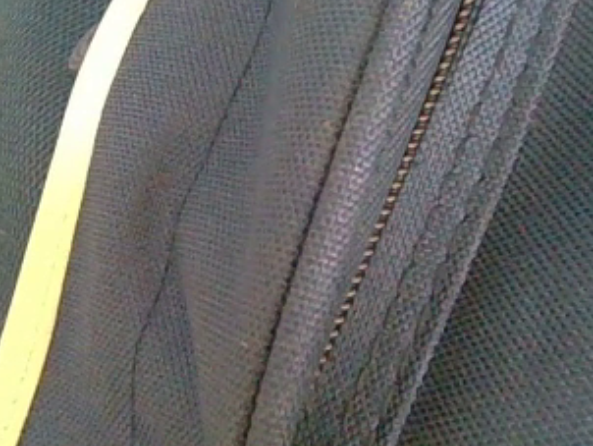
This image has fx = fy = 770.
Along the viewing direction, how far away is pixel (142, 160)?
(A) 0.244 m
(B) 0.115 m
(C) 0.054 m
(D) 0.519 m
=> (B)
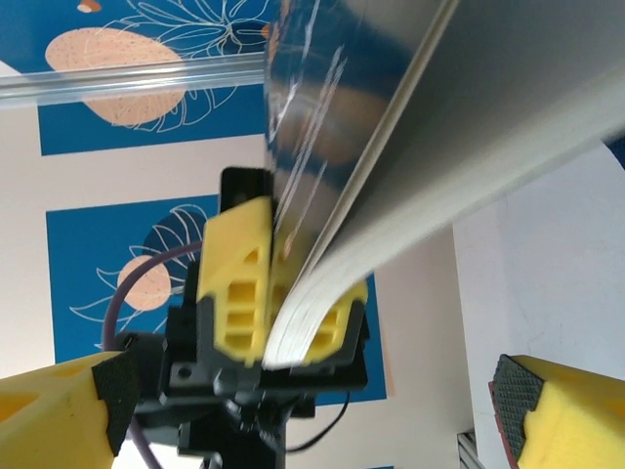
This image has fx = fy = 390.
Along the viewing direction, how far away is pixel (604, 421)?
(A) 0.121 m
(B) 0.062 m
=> (B)
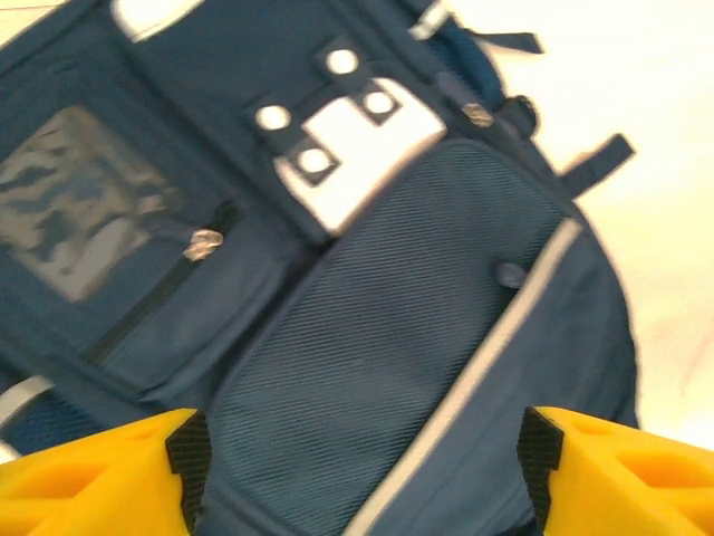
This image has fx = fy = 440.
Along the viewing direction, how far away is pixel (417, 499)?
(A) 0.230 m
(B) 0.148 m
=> (A)
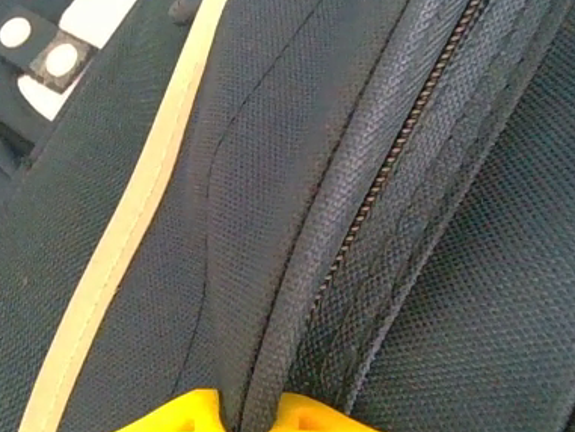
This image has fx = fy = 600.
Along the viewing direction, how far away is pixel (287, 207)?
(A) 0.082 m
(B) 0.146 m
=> (A)
